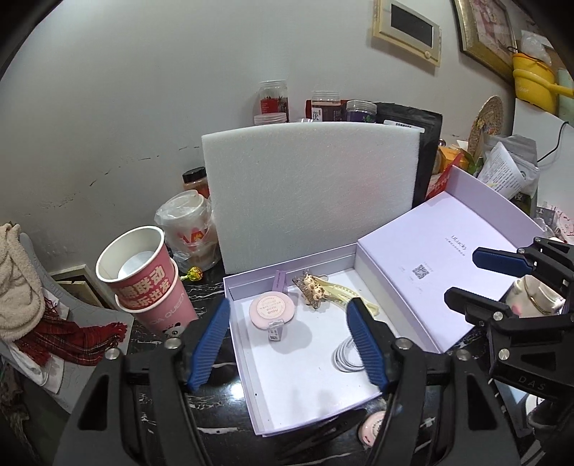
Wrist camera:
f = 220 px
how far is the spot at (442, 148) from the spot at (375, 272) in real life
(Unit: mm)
Around 448mm, point to point.
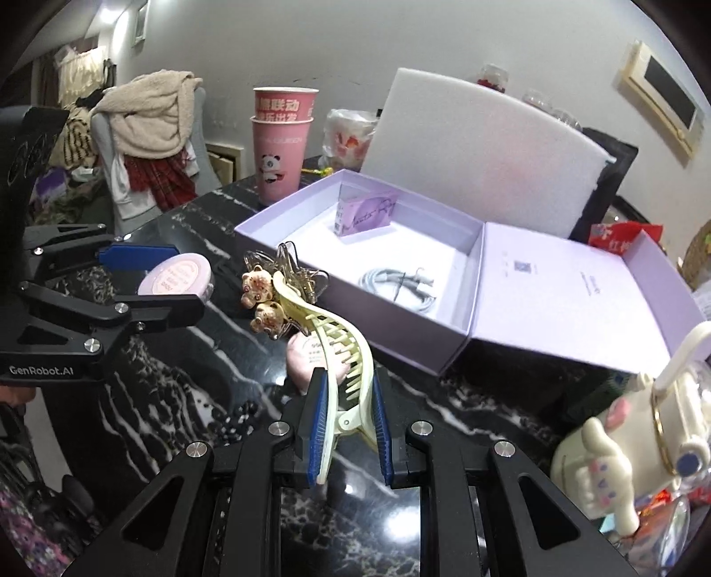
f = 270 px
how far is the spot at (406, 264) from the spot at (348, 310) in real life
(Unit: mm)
Around 130mm, point to point.
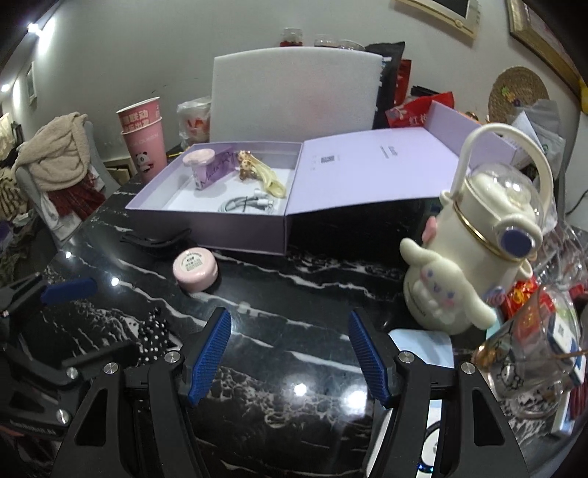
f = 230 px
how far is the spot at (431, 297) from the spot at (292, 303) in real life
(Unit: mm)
Around 129mm, point to point.
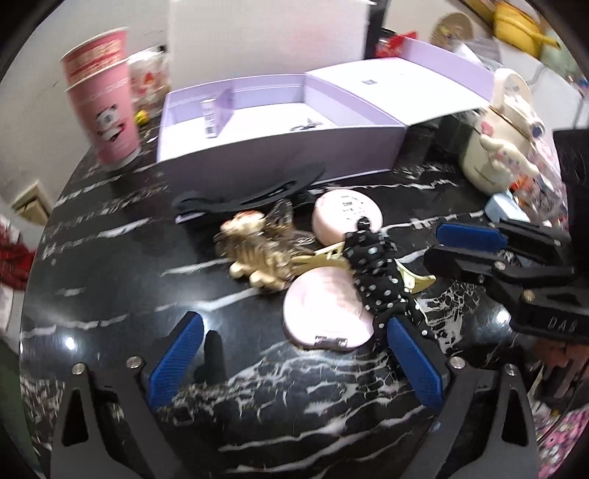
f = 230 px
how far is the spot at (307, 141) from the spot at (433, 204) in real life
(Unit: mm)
Around 148mm, point to point.
